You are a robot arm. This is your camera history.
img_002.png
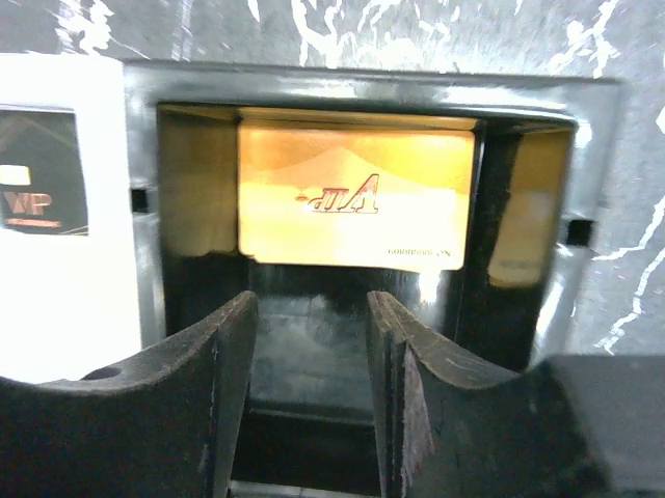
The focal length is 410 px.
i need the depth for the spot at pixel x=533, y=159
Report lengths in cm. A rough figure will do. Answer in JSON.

{"value_cm": 12}

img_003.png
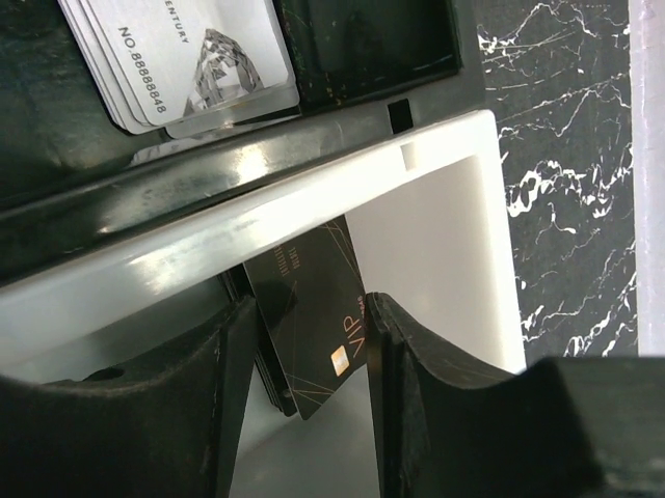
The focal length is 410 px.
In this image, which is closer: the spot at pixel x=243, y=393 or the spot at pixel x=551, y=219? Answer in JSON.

{"value": "spot at pixel x=243, y=393"}

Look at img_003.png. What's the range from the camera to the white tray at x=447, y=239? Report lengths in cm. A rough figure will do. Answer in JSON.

{"value_cm": 13}

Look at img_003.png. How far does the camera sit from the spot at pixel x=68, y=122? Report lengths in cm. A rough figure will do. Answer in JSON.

{"value_cm": 12}

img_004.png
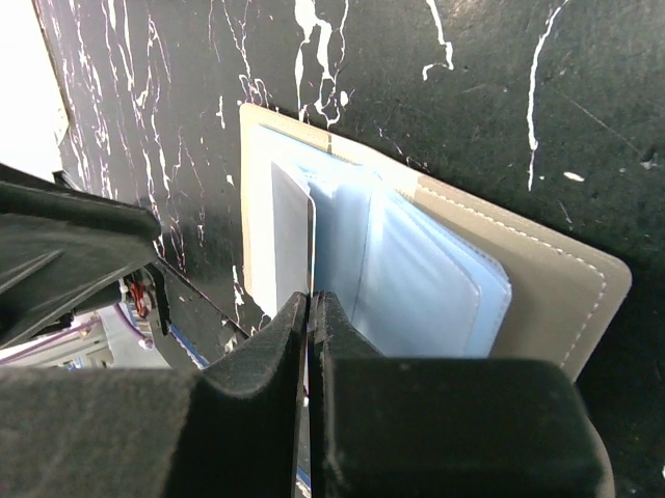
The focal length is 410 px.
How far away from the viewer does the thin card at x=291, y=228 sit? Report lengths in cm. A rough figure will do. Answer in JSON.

{"value_cm": 16}

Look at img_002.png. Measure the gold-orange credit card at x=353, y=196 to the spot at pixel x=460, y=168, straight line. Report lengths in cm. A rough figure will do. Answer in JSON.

{"value_cm": 4}

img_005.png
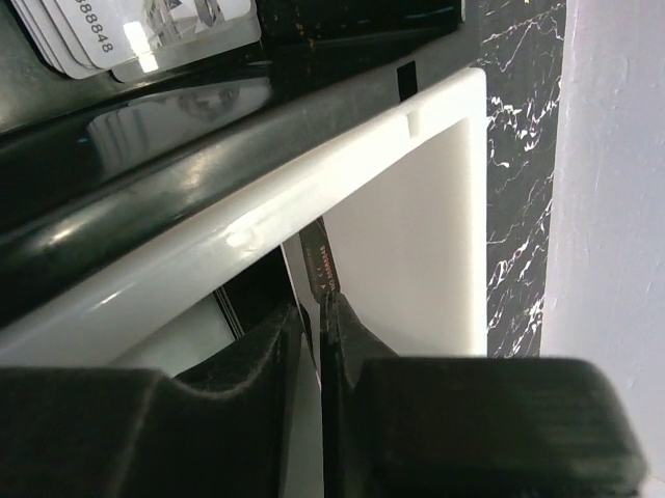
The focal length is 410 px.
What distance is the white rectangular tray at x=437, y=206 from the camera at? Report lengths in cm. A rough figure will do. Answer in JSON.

{"value_cm": 13}

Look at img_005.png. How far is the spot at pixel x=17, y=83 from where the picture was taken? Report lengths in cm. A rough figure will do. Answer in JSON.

{"value_cm": 10}

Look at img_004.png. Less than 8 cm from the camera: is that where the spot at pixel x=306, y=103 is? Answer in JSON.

{"value": false}

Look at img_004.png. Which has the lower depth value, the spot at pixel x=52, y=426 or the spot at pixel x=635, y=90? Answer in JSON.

{"value": "spot at pixel x=52, y=426"}

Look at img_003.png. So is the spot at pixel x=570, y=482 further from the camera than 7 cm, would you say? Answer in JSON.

{"value": false}

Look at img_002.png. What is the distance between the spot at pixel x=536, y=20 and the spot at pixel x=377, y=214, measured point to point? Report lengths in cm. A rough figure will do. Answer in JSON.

{"value_cm": 9}

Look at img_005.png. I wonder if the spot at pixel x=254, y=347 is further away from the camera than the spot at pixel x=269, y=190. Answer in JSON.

{"value": true}

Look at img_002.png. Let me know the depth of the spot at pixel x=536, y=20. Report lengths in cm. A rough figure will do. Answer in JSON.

{"value_cm": 15}

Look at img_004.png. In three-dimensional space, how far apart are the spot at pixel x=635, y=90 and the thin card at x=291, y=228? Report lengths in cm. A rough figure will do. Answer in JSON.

{"value_cm": 11}

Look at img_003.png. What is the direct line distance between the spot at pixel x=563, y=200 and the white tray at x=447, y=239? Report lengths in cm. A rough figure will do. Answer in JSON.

{"value_cm": 23}

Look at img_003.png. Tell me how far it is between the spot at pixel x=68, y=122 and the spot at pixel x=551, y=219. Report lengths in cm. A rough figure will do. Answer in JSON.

{"value_cm": 29}

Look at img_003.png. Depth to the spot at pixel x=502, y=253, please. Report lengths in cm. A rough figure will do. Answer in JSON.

{"value_cm": 12}

